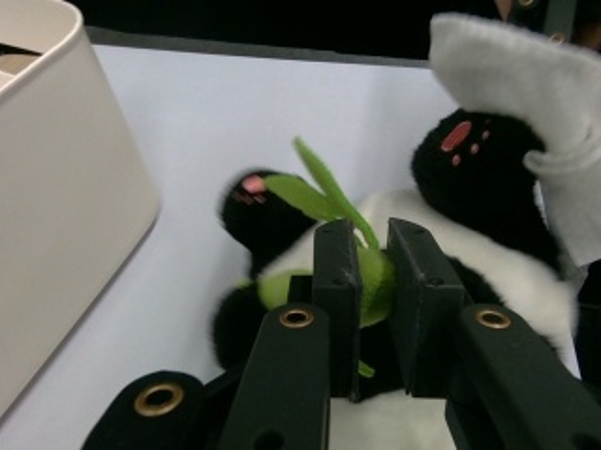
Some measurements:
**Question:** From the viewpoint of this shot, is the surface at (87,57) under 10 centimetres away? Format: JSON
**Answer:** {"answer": false}

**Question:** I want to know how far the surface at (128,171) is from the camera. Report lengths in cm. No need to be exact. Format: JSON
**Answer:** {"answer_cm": 27}

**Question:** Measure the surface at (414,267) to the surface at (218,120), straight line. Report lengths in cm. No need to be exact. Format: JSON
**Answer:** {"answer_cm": 33}

